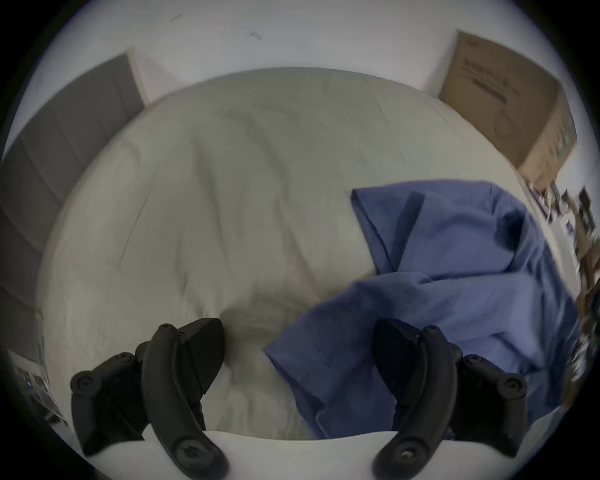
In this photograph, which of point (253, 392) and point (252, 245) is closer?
point (253, 392)

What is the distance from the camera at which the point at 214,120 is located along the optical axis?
0.190 m

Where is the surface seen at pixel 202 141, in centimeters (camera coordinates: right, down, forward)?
(-11.2, -11.4, 16.4)

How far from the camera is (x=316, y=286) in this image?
95mm

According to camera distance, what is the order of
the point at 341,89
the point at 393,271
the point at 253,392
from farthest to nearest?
the point at 341,89, the point at 393,271, the point at 253,392

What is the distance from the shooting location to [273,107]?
0.203 metres

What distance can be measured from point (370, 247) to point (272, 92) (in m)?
0.318

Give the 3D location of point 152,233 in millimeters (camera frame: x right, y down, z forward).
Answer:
(-118, -6, 109)

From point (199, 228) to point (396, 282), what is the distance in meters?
0.132

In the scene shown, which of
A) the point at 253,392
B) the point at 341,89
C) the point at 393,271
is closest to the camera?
the point at 253,392

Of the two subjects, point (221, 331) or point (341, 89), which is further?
point (341, 89)

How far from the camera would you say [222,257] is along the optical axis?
0.335ft

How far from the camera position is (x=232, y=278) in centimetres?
9.6

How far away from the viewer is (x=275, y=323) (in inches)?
3.39

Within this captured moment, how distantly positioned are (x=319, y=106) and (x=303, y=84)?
14.6 centimetres

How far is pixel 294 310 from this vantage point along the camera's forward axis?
0.292 feet

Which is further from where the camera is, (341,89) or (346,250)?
(341,89)

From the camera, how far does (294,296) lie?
9.2cm

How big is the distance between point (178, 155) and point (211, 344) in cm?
19.3

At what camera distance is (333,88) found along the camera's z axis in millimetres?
267

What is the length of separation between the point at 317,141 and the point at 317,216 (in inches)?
3.70

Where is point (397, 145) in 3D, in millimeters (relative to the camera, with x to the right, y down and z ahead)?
(114, -111, 168)

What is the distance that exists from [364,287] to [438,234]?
0.258 ft
